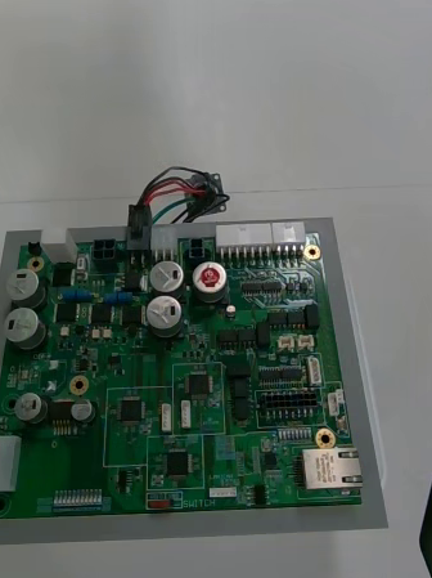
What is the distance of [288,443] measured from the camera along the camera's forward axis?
24.6 centimetres

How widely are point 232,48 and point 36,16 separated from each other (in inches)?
9.99

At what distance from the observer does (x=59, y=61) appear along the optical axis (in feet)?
1.843

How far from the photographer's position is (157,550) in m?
0.355

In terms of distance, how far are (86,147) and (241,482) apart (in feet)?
1.247

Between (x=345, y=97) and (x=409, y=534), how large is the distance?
1.350 ft

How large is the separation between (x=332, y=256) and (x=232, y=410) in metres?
0.101

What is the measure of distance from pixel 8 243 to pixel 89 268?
0.051 m

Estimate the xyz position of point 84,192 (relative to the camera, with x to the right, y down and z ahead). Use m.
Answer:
(-0.127, -0.093, 0.479)

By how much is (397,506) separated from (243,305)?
0.199 meters

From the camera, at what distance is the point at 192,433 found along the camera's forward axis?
0.248 m

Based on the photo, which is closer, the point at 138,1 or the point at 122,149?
the point at 122,149

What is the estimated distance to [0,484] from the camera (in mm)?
235

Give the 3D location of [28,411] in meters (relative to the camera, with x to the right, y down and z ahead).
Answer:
(-0.089, 0.058, 0.243)

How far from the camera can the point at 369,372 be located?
0.401m

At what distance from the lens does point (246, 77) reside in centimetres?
54.5

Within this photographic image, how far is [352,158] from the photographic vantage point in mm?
493

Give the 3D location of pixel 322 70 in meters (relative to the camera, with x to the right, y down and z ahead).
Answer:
(0.120, -0.246, 0.550)

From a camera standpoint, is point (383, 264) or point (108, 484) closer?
point (108, 484)

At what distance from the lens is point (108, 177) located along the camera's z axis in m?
0.487

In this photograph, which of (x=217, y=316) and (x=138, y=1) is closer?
(x=217, y=316)

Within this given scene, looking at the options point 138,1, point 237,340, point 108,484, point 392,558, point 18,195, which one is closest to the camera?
point 108,484

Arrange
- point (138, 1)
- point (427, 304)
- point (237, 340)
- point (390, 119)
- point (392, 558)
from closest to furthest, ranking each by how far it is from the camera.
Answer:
point (237, 340)
point (392, 558)
point (427, 304)
point (390, 119)
point (138, 1)
